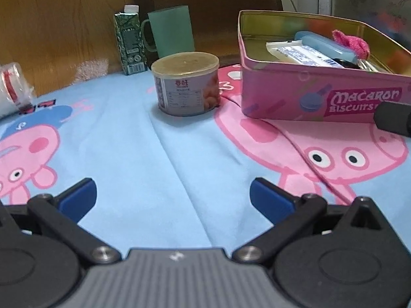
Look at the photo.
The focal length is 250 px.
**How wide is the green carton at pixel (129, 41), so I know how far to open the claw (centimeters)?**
4.8 centimeters

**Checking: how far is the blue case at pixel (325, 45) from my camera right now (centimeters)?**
The camera is 35.7 centimeters from the blue case at pixel (325, 45).

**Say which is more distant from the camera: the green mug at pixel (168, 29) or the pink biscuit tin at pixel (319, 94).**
The more distant is the green mug.

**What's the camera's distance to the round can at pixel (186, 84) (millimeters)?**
Maybe 268 millimeters.

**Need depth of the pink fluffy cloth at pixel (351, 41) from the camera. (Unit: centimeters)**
It's roughly 34.2 centimeters from the lens.

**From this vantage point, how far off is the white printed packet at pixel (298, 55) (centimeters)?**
The depth is 29.0 centimeters.

